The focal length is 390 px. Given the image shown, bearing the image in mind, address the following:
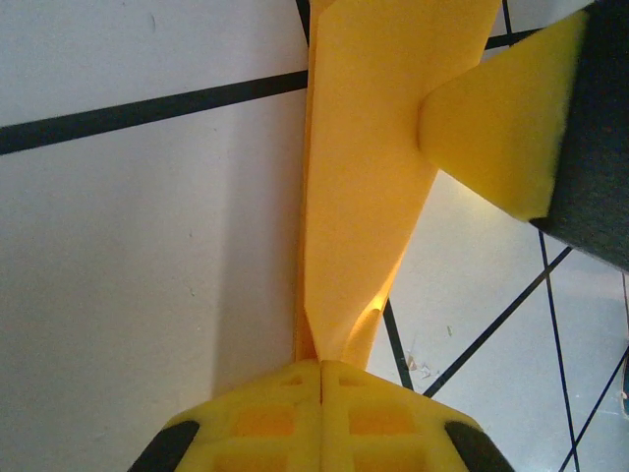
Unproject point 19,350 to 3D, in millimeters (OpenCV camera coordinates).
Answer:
(-46, 18, 61)

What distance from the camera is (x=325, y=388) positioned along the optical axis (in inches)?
2.97

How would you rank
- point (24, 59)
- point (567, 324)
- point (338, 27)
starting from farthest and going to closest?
point (567, 324) → point (338, 27) → point (24, 59)

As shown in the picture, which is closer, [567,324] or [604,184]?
[604,184]

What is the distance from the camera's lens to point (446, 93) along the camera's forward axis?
94mm

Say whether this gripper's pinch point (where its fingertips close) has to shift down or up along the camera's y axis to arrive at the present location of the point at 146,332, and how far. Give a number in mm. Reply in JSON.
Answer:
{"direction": "up", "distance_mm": 17}

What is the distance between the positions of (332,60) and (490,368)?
0.124 meters

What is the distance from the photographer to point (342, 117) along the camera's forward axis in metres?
0.095

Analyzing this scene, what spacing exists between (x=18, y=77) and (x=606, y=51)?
0.092 metres

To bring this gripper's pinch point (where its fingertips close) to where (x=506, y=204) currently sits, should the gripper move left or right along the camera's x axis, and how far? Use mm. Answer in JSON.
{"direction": "right", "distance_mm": 39}

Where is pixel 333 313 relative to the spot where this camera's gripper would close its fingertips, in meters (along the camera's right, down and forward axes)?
(0.004, -0.016, 0.001)

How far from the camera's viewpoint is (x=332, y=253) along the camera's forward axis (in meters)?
0.095

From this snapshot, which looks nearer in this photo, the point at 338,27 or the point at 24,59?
the point at 24,59

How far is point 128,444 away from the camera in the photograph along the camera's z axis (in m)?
0.071

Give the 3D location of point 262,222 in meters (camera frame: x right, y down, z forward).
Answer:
(-0.011, -0.003, 0.086)

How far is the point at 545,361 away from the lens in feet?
0.578

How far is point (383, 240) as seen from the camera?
4.07 inches

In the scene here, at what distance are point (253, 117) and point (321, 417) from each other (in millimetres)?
61

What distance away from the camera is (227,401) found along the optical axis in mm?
71

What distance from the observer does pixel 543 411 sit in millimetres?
176

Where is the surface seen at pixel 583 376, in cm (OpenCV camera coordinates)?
(14.3, 7.3, 20.4)

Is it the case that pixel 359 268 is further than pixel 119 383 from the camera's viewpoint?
Yes

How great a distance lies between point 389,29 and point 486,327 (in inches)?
4.26

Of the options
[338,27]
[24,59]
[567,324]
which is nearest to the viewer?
[24,59]

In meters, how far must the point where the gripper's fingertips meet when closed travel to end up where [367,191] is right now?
0.048

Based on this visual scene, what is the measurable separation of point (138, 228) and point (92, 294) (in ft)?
0.045
